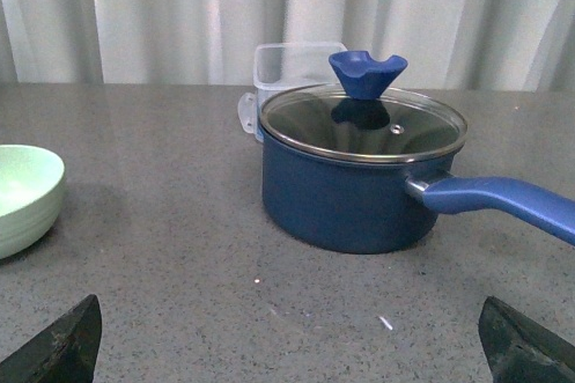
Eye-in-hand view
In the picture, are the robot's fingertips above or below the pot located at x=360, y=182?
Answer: In the picture, the robot's fingertips are below the pot located at x=360, y=182.
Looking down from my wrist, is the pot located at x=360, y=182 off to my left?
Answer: No.
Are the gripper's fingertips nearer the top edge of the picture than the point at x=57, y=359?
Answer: Yes.
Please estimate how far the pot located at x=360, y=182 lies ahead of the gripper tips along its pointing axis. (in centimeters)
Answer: 22.2 centimeters or so.
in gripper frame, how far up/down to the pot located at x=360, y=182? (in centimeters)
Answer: Move 8.3 centimeters down.
